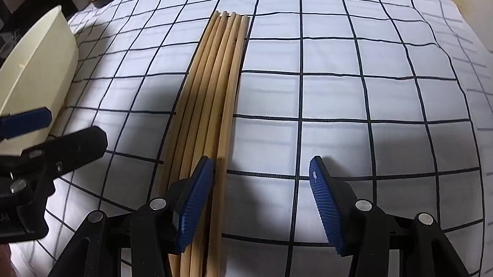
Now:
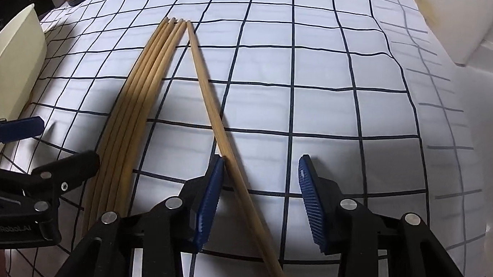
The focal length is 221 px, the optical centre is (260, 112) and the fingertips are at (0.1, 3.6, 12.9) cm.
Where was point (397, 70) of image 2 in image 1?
[445, 59]
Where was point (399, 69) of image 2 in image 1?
[447, 58]
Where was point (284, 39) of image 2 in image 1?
[342, 31]
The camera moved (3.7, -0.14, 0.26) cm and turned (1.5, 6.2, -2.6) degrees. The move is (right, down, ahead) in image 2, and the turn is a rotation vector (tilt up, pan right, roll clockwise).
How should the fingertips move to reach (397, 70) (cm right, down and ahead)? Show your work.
Same point in image 1: (445, 59)
Lens distortion: too large to triangulate
Depth ≈ 15.6 cm
Right of the camera ≈ 11.4 cm
Down from the camera ≈ -3.4 cm
Offset = (right, down, depth) − fingertips = (11.4, -3.4, 15.6) − (0.1, 3.6, 12.9) = (11.3, -7.0, 2.7) cm
If I closed now, would that point be between the fingertips? no
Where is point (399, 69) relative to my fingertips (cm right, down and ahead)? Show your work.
Same point in image 1: (447, 58)
Lens distortion: too large to triangulate
Depth ≈ 15.7 cm
Right of the camera ≈ 11.8 cm
Down from the camera ≈ -3.6 cm
Offset = (right, down, depth) − fingertips = (11.8, -3.6, 15.7) − (0.1, 3.6, 12.9) = (11.7, -7.2, 2.8) cm
If I closed now, would that point be between the fingertips? no
